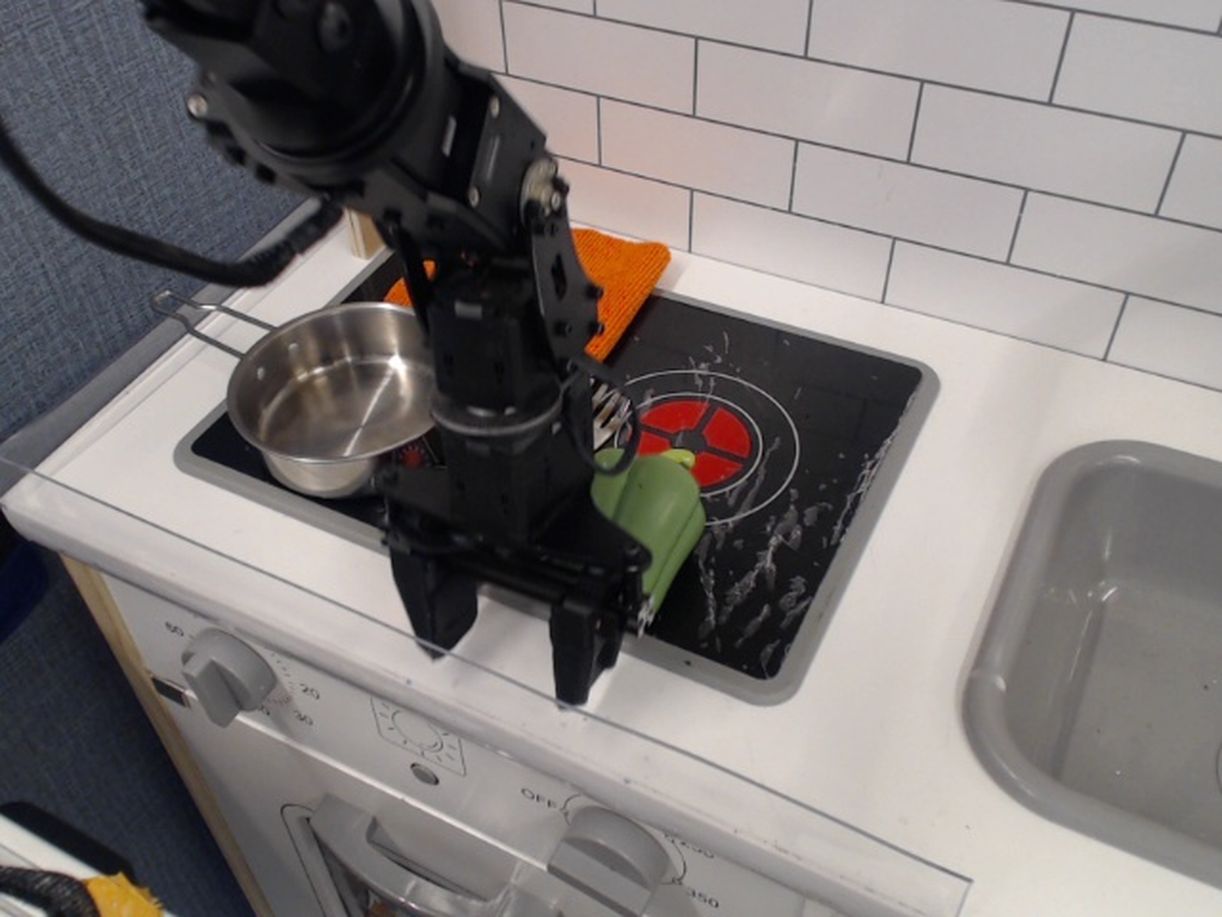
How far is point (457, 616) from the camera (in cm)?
41.3
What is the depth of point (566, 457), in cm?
36.7
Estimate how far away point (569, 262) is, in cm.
32.3
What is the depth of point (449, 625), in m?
0.41
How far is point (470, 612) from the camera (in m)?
0.42
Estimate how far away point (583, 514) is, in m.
0.37
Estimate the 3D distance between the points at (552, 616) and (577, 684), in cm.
2.8
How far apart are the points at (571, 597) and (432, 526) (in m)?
0.06
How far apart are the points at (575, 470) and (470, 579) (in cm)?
6.7
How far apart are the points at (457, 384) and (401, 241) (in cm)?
4.4
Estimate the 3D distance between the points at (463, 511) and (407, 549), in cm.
3.1
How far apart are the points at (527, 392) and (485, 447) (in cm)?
2.2
